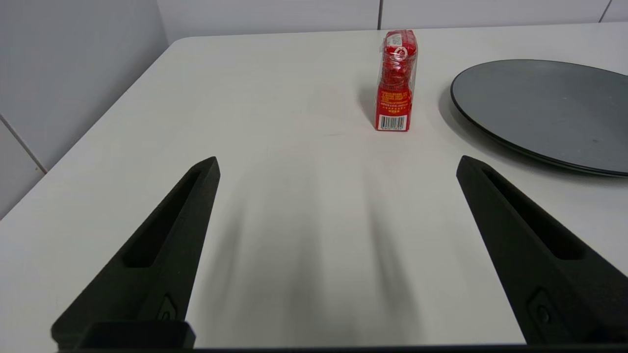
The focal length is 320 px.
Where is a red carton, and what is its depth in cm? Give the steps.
Position in the image: (398, 72)
Endpoints: (390, 130), (402, 30)
Size in pixels = √((402 - 390)² + (130 - 30)²) = 101 px
Actual size ≈ 9.3 cm
Distance = focal length · actual size / size in pixels = 320 · 9.3 / 101 = 29.5 cm
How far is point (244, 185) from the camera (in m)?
0.272
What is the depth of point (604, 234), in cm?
22.3
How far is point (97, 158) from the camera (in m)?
0.308
